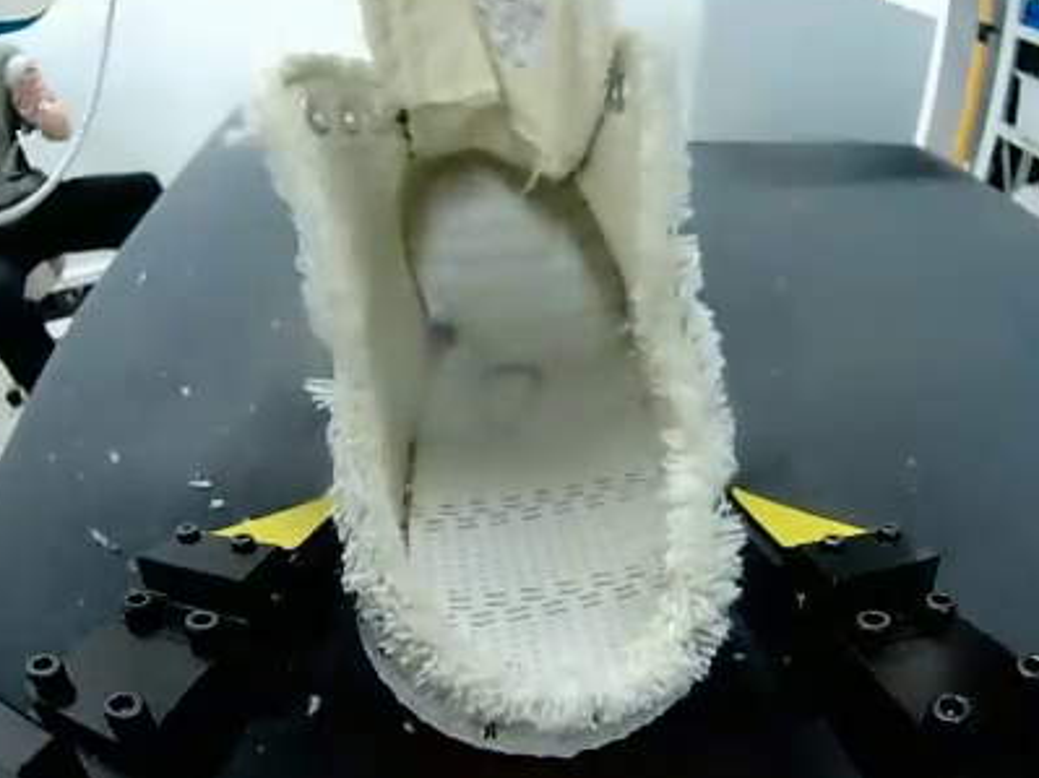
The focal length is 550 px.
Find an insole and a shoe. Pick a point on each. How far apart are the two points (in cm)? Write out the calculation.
Insole: at (537, 467), depth: about 12.3 cm
Shoe: at (584, 636), depth: about 8.5 cm
Gap across the image: about 2.3 cm
Depth gap = 12.3 - 8.5 = 3.8 cm
Straight-line distance = sqrt(gap across the image^2 + depth gap^2) = sqrt(2.3^2 + 3.8^2) = 4.4 cm
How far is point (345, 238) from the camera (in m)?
0.102
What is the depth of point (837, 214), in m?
0.291
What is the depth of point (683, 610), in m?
0.073
